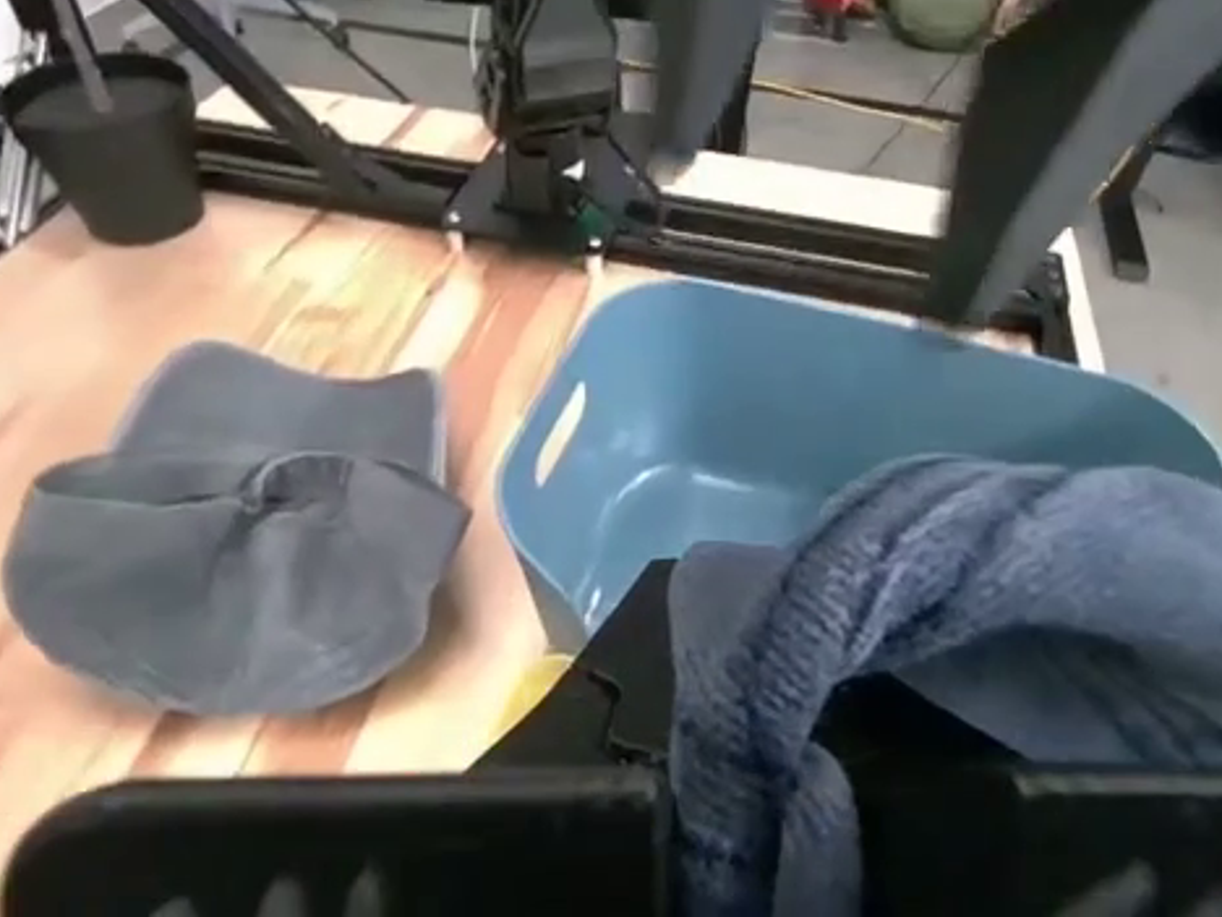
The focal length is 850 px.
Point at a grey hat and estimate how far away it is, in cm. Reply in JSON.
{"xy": [228, 560], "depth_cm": 42.3}
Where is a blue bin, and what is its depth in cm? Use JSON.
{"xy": [745, 393], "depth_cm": 45.0}
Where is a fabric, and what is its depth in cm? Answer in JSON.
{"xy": [1134, 625], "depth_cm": 8.3}
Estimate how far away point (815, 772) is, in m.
0.060
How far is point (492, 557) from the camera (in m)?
0.444
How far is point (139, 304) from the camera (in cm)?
57.7
